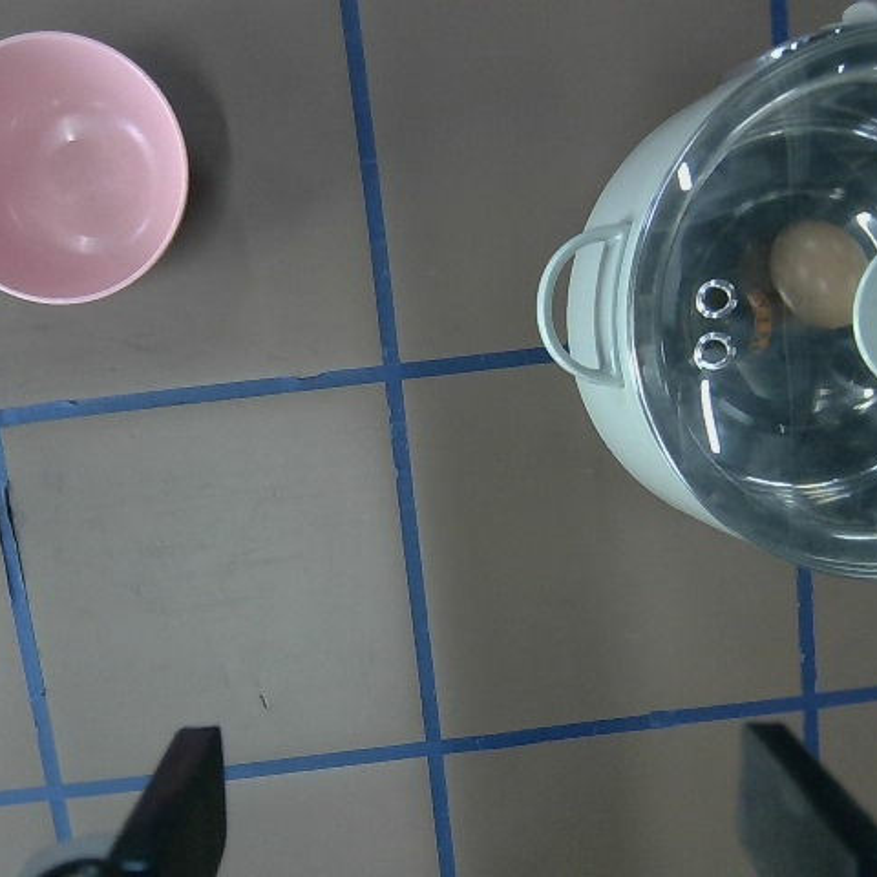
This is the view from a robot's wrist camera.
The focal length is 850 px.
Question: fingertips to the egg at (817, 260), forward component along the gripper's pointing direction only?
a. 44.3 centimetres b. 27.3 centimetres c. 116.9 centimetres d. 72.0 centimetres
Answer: b

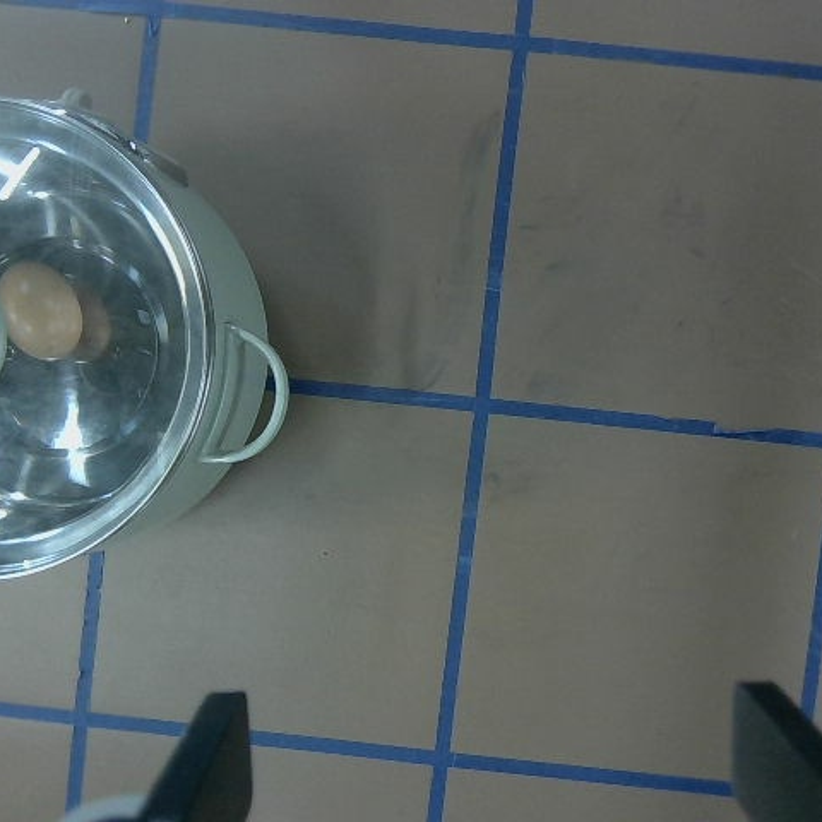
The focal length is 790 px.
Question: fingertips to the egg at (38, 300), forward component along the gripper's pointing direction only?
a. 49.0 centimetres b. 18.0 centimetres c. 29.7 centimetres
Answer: c

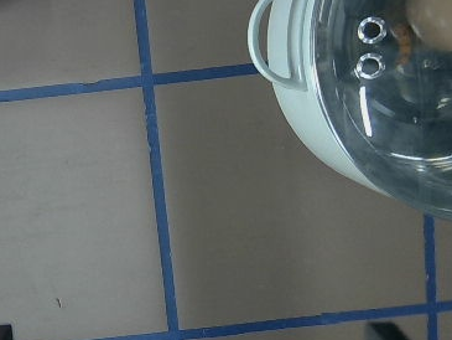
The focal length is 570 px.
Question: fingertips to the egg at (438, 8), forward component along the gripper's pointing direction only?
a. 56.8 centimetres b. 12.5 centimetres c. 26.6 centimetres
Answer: c

